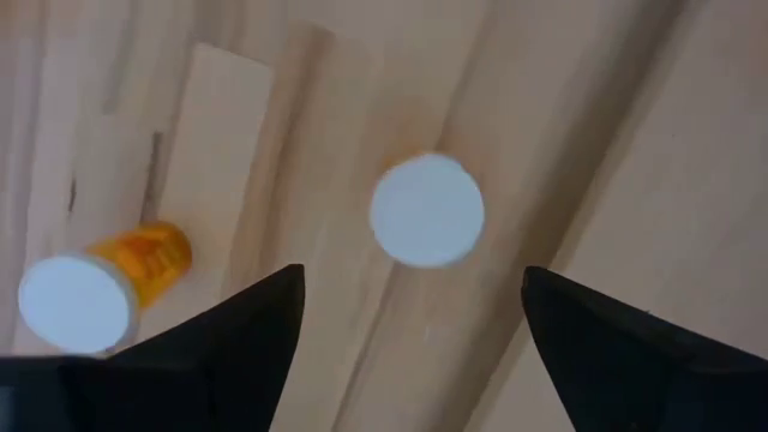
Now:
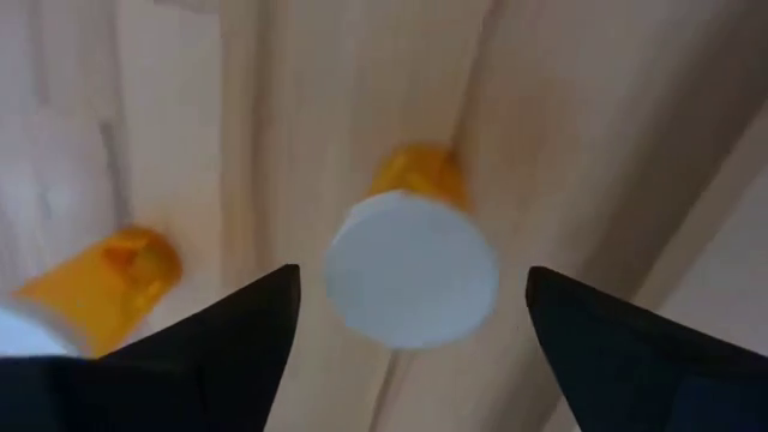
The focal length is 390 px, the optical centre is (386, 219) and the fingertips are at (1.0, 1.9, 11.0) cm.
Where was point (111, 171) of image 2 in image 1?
[149, 172]
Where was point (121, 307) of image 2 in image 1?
[138, 294]
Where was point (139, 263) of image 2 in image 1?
[158, 253]
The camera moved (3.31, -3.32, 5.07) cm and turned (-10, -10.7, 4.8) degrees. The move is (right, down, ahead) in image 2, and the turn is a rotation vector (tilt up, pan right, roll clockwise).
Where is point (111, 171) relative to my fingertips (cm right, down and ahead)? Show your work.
In image 1: (149, 172)
Lens distortion: small
Corrected for the turn = (149, 172) rotated by (10, 10.7, -4.8) degrees = (229, 124)
Parallax in x = 229 − 111 = 118 px
Pixels from centre = 229 − 386 = -157 px
Depth = (focal length × move right − pixels from centre × move ahead) / parallax = (390 × 3.31 − (-157) × 5.07) / 118 = (1290.9 − (-795.99)) / 118 = 2086.89 / 118 = 17.7 cm
Right of the camera ≈ -12.7 cm
Down from the camera ≈ -2.2 cm
Offset = (right, down, depth) − fingertips = (-12.7, -2.2, 17.7) − (1.0, 1.9, 11.0) = (-13.7, -4.1, 6.7) cm
Between the fingers? no
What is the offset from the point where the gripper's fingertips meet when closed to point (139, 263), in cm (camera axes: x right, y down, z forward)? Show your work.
In image 1: (158, 253)
Lens distortion: small
Corrected for the turn = (158, 253) rotated by (10, 10.7, -4.8) degrees = (248, 199)
Parallax in x = 248 − 139 = 109 px
Pixels from centre = 248 − 386 = -138 px
Depth = (focal length × move right − pixels from centre × move ahead) / parallax = (390 × 3.31 − (-138) × 5.07) / 109 = (1290.9 − (-699.66)) / 109 = 1990.56 / 109 = 18.3 cm
Right of the camera = (x − centre x) × depth / focal length = (139 − 386) × 18.3 / 390 = -11.6 cm
Down from the camera = (y − centre y) × depth / focal length = (263 − 219) × 18.3 / 390 = 2.1 cm
Offset = (right, down, depth) − fingertips = (-11.6, 2.1, 18.3) − (1.0, 1.9, 11.0) = (-12.6, 0.2, 7.3) cm
Between the fingers? no
